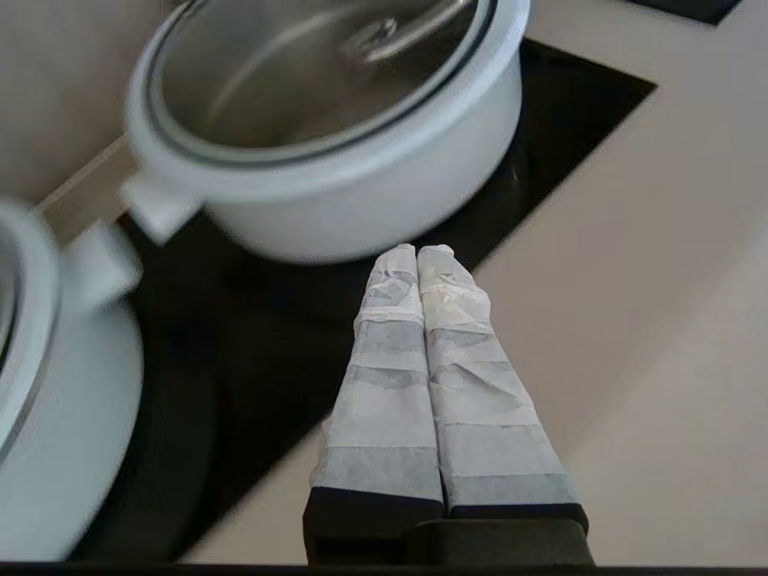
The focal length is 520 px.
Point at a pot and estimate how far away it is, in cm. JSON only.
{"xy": [327, 150], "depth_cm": 34.4}
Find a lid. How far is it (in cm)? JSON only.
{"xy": [263, 93], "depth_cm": 54.2}
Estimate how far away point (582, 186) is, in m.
0.435
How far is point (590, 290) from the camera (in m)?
0.382
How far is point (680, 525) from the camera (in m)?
0.293
